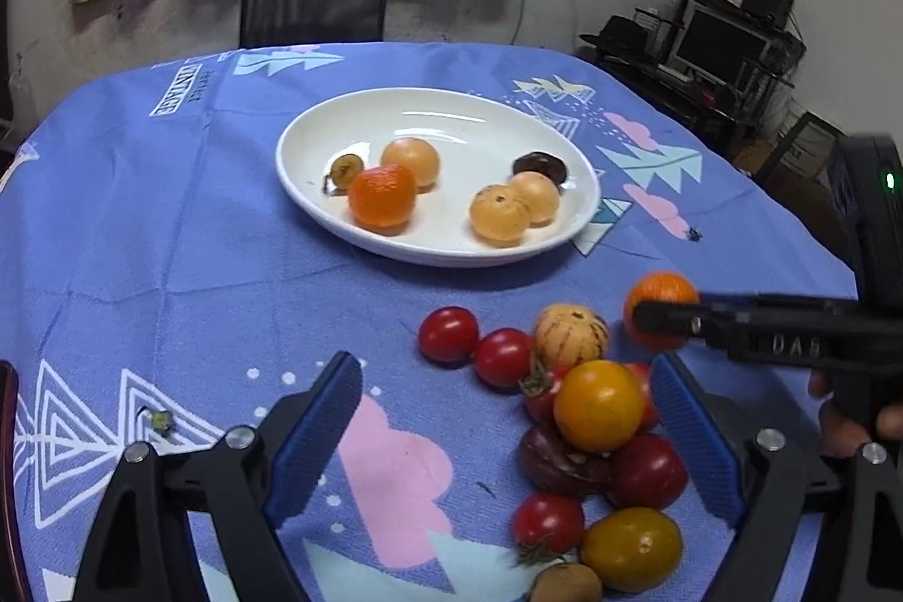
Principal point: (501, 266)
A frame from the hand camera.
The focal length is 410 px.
Find the tangerine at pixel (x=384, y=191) in the camera frame (x right, y down, z forward) and report its coordinates in meters. (-0.073, -0.031, 0.243)
